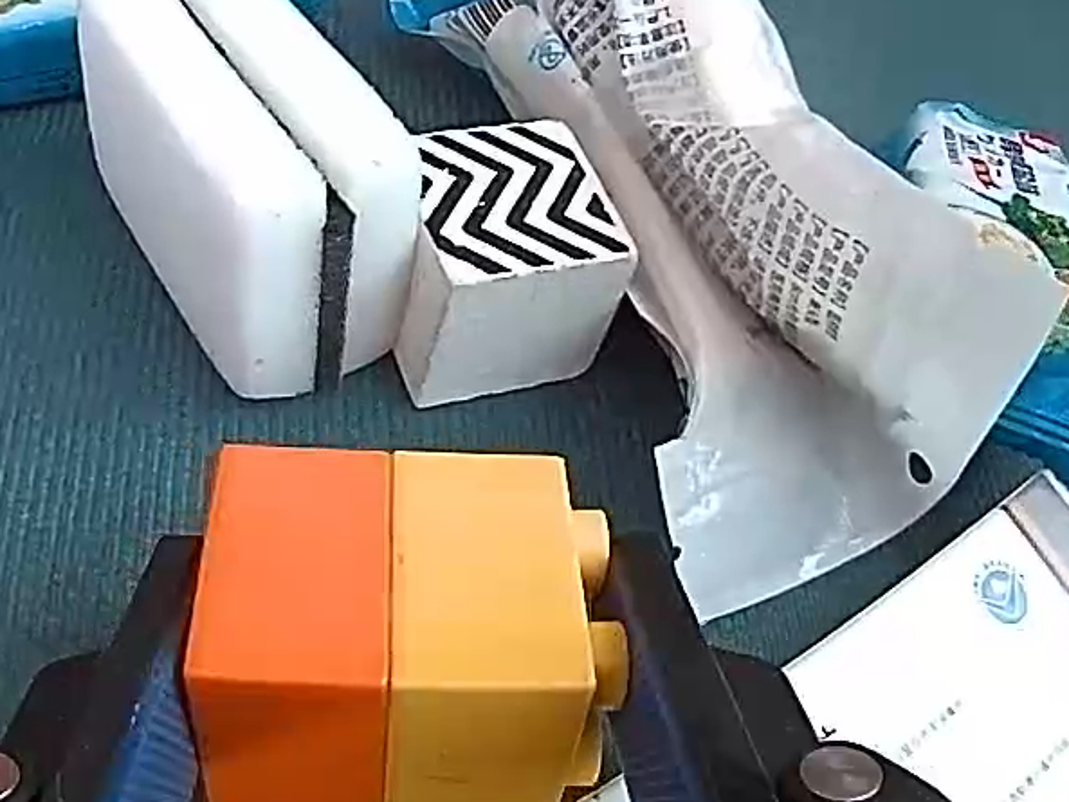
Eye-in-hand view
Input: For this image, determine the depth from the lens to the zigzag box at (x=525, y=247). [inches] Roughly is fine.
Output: About 6 in.
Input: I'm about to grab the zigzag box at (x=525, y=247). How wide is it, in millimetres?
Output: Best guess: 32 mm.
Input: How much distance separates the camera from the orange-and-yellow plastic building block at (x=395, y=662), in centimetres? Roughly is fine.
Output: I'd estimate 10 cm.
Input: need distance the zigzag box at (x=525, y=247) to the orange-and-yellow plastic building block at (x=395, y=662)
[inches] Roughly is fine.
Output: Roughly 3 in.
